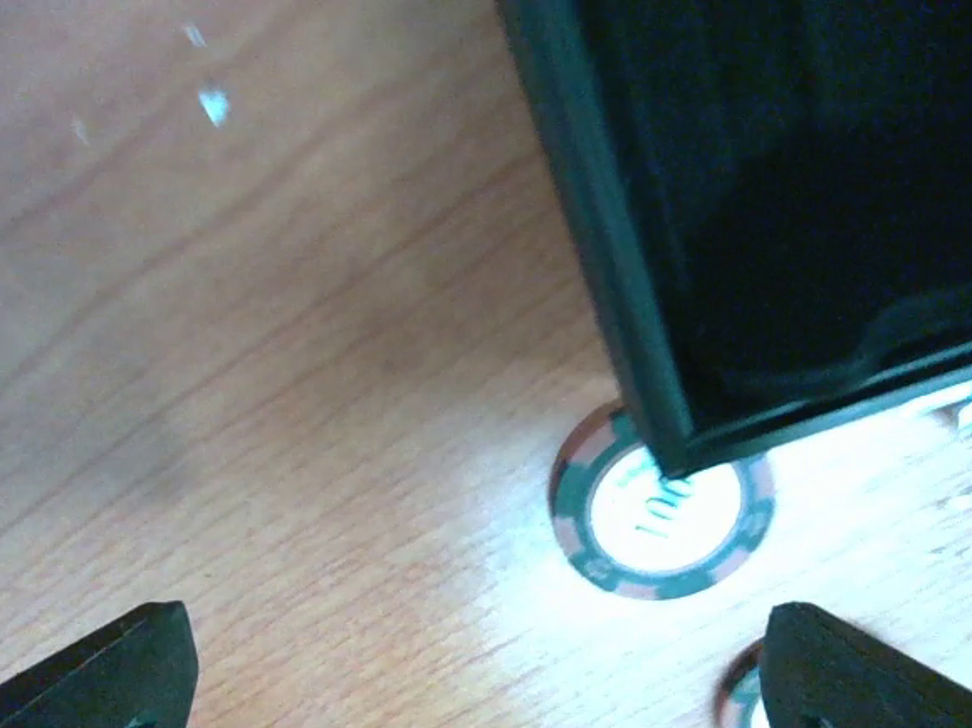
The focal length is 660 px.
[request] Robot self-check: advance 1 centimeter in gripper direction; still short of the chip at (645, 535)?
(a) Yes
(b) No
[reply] (a) Yes
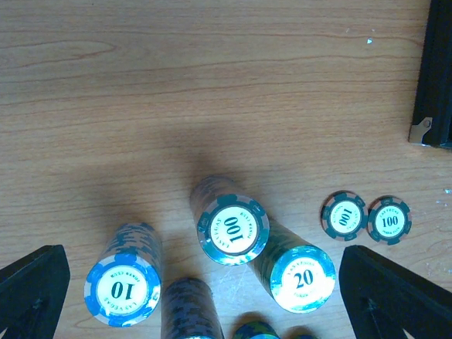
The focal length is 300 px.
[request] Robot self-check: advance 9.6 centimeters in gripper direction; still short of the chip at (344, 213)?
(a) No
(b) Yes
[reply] (b) Yes
